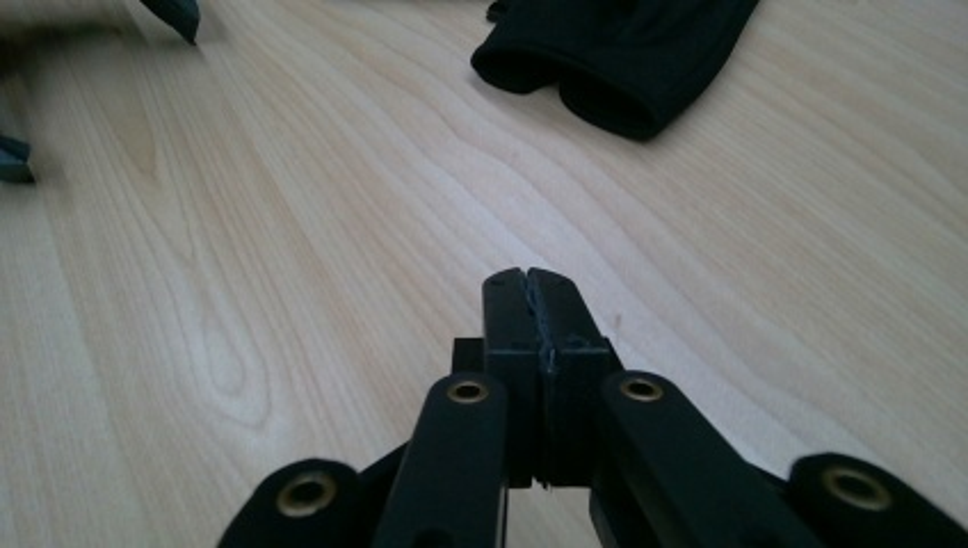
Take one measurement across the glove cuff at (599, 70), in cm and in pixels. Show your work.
Real size ~ 10.3 cm
Edge pixels: (476, 70), (720, 70)
Apparent size = 720 - 476 = 244 px
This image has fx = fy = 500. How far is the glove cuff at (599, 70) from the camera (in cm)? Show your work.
Distance from the camera = focal length * real size / apparent size = 500 * 10.3 / 244 = 21.1 cm
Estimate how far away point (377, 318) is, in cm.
15.8
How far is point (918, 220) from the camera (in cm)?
16.9
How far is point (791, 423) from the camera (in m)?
0.137
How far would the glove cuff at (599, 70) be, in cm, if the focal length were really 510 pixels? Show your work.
Distance from the camera = focal length * real size / apparent size = 510 * 10.3 / 244 = 21.5 cm
